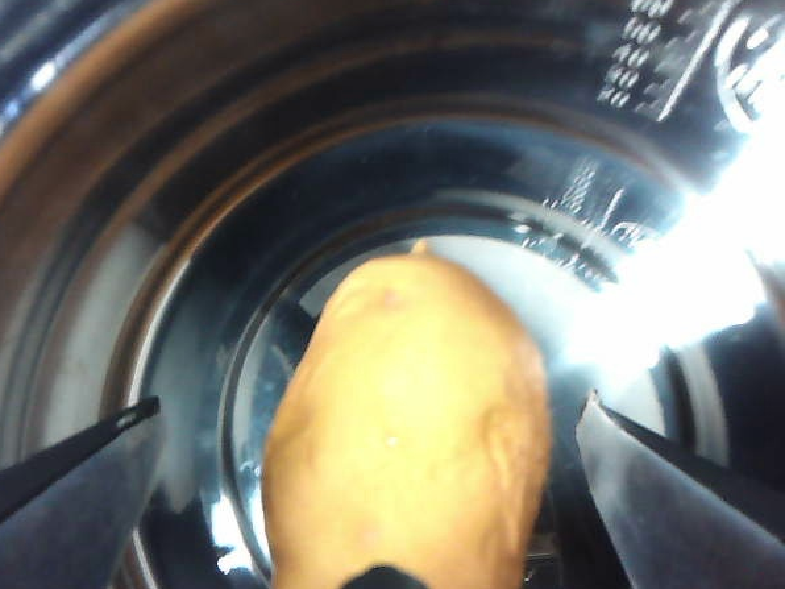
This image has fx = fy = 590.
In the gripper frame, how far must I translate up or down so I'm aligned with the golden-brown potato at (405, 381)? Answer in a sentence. In the gripper frame, the vertical correction needed to align with the golden-brown potato at (405, 381) is 2 cm up.
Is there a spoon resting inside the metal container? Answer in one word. No
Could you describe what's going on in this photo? A gripper's camera looks down into a shiny, round metal container, with a dark gripper finger on each side. A lumpy yellow-brown item that looks like a potato sits between the fingers. Bright light glares off the metal on the right, and some markings are visible on the container's wall.
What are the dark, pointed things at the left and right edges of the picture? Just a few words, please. The gripper's fingers
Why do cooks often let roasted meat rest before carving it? Resting helps the meat hold on to more of its juices when it's cut.
